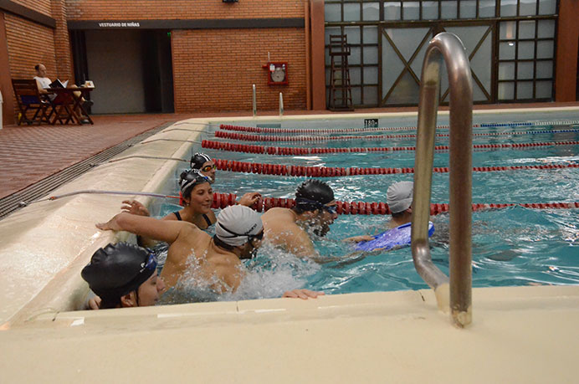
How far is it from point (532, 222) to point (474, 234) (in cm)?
66

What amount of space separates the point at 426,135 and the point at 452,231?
1.42ft

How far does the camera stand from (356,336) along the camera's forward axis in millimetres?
1353

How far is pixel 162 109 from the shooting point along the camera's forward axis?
64.0ft

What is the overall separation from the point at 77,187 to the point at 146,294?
1.95 meters

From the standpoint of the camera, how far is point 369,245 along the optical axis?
11.3 ft

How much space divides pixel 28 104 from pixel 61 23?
4.24 m

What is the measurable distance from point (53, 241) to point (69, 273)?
0.48 m

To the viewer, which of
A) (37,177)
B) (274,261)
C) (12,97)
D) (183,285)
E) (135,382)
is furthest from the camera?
(12,97)

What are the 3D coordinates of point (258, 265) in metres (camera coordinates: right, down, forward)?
(-0.19, 0.45, 3.22)

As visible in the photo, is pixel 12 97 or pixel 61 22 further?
pixel 61 22

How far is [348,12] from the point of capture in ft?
52.3

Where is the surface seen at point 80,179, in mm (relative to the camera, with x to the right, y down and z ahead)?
(-1669, -100, 4211)

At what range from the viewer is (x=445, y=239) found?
3682 millimetres

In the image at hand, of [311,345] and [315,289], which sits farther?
[315,289]

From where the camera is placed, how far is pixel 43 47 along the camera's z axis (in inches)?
592

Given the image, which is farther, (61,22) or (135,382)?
(61,22)

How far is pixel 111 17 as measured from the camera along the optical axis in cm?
1593

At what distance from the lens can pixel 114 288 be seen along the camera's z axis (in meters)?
1.97

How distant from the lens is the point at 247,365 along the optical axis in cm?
124

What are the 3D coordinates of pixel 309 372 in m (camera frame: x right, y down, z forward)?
(0.05, 0.41, 1.21)

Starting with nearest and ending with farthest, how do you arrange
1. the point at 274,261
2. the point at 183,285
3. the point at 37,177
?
the point at 183,285
the point at 274,261
the point at 37,177

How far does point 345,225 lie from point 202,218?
1.31 m
